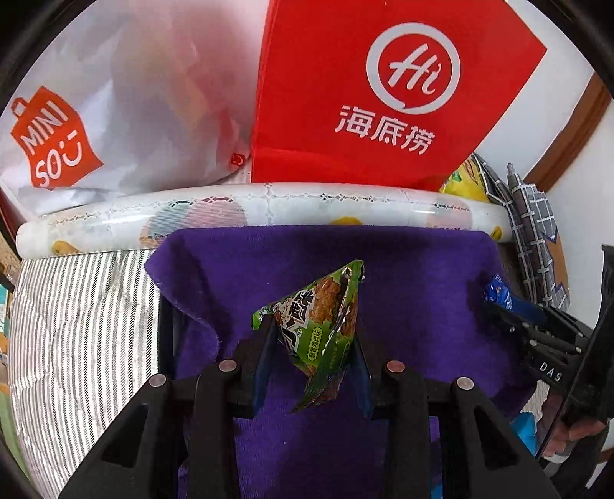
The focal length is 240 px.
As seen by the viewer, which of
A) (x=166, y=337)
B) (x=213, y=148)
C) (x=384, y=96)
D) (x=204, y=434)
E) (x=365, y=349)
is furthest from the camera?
(x=213, y=148)

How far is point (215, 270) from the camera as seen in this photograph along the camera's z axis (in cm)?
16.2

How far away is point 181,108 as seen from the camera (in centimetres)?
12.6

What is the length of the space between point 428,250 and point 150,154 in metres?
0.258

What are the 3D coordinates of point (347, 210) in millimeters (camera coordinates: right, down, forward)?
(28, -39, 180)

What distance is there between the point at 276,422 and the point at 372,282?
133mm

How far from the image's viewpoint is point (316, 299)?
104 mm

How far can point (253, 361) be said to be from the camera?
3.13 inches

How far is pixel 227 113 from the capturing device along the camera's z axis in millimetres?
196

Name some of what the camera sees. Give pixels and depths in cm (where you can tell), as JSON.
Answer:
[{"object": "blue packet", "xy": [499, 292], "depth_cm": 17.5}, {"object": "white Miniso bag", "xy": [115, 115]}, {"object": "green snack packet", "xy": [322, 326], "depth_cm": 9.8}, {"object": "rolled fruit-print mat", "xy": [269, 207], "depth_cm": 16.1}, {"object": "purple towel", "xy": [415, 276], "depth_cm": 21.0}, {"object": "red paper bag", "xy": [384, 96], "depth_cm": 14.8}]

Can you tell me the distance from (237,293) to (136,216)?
9.6 centimetres

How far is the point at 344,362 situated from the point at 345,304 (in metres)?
0.028

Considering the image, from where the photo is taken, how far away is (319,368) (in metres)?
0.091

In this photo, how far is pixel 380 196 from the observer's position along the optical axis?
7.47 inches

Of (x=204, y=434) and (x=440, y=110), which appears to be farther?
(x=440, y=110)

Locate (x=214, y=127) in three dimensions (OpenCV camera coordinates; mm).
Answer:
(-86, -120, 173)

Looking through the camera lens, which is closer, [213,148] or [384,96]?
[384,96]

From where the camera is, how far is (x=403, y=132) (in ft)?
0.587
